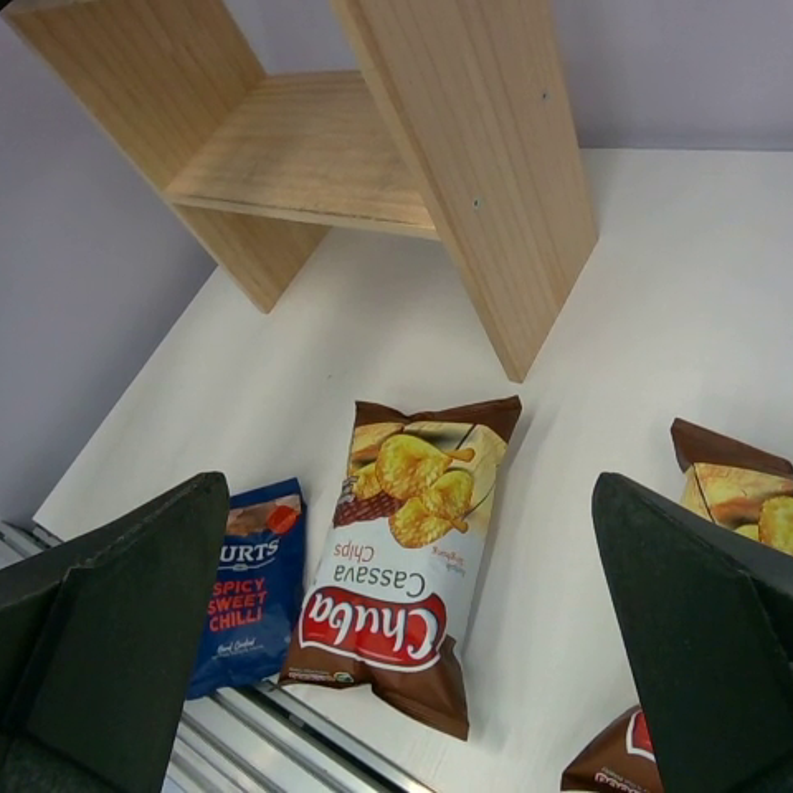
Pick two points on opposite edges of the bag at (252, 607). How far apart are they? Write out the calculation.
Real span ≈ 19.5 cm
Endpoints: (235, 686), (280, 483)
Span in the image = √((280 − 235)² + (686 − 483)²) = 208 px
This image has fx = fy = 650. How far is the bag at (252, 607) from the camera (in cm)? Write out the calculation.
Depth = focal length × real span / span in the image = 650 × 19.5 / 208 = 60.9 cm
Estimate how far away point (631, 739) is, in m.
0.396
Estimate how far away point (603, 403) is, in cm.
60.7
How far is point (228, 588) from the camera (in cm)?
62.0
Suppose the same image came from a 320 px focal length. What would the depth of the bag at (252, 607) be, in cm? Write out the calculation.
Depth = focal length × real span / span in the image = 320 × 19.5 / 208 = 30.0 cm
